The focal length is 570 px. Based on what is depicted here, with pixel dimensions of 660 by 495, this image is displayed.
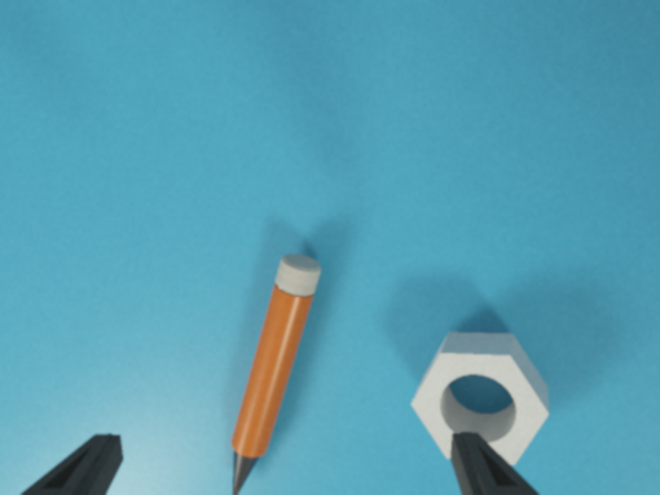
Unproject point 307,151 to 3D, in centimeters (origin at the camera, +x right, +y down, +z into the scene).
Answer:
(-0.8, -3.5, 21.2)

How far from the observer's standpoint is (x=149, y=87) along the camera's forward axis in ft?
0.748

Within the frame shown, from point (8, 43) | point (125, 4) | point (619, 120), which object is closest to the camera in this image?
point (619, 120)

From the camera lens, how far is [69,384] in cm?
27.7

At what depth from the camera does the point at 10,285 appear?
0.276m

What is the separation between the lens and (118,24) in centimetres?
22.6

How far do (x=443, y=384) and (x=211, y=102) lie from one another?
0.443 feet

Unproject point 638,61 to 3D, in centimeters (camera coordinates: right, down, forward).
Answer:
(9.3, -5.6, 17.1)

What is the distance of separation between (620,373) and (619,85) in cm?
9.4

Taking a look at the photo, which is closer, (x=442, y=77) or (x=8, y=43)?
(x=442, y=77)

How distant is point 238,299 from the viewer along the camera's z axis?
23.5 cm

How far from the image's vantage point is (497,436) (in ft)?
0.630

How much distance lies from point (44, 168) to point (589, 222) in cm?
22.3

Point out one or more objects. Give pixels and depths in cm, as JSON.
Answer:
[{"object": "nut", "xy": [495, 363], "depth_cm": 18.4}, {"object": "marker", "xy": [272, 362], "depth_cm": 21.8}]

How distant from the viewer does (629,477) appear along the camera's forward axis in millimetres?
198

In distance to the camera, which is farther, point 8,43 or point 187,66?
point 8,43

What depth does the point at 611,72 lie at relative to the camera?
17.4cm

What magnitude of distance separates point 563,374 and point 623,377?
1.9cm
